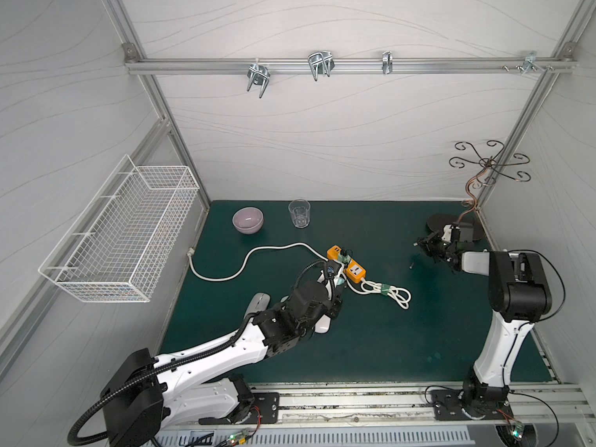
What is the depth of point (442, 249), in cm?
92.1
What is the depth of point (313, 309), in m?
0.579
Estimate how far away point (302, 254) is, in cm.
108.0
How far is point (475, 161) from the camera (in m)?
0.923
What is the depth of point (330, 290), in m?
0.639
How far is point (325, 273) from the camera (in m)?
0.619
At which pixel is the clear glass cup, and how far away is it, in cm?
(299, 209), 115.9 cm
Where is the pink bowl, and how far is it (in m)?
(248, 220), 1.130 m
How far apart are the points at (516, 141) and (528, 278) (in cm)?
63.4
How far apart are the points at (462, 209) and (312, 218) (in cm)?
57.0
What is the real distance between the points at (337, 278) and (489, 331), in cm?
36.1
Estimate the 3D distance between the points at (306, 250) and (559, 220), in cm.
81.1
